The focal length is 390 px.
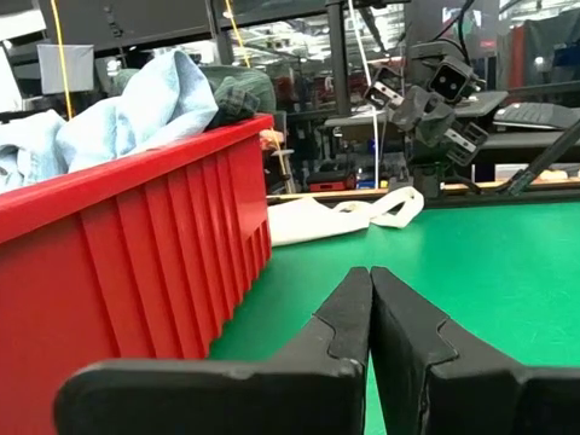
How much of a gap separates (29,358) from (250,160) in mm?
333

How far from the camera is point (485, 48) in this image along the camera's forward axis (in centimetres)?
136.0

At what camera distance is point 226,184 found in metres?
0.409

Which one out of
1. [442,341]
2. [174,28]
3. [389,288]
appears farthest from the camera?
[174,28]

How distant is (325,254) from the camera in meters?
0.578

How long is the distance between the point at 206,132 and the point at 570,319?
396 mm

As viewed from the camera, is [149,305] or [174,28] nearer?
[149,305]

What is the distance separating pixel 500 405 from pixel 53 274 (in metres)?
0.213

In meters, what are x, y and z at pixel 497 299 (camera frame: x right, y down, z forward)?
(0.223, 0.088, 0.400)

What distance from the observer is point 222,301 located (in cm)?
40.8

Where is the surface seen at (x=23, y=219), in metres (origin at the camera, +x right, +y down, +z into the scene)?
(-0.115, 0.001, 0.179)

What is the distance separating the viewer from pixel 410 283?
1.510 ft

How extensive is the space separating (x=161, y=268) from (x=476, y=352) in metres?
0.265

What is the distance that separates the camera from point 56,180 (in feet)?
0.714

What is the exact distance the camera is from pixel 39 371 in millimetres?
195

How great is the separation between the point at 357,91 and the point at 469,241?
814 mm

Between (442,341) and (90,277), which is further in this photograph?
(90,277)

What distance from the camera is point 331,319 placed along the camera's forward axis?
0.074 m

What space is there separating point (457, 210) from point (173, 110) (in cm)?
50.6

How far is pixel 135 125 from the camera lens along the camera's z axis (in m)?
0.369

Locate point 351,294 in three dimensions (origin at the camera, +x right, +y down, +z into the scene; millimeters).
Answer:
(14, 17, 86)

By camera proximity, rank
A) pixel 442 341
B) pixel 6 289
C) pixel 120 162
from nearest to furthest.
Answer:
pixel 442 341, pixel 6 289, pixel 120 162
